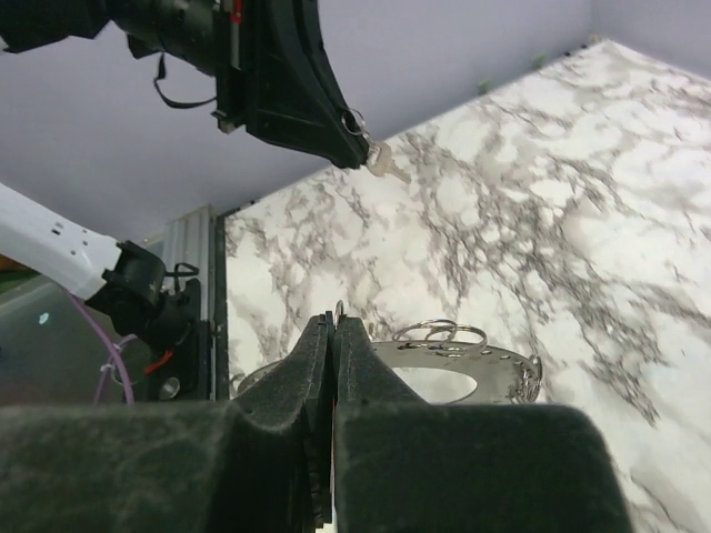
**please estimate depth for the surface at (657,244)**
Roughly 43.8 centimetres.

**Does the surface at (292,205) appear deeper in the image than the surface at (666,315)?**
yes

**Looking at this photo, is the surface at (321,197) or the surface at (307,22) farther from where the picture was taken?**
the surface at (321,197)

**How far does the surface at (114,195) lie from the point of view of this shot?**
It's roughly 75.0 centimetres from the lens.

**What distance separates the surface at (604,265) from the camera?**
Close to 44.4 centimetres.

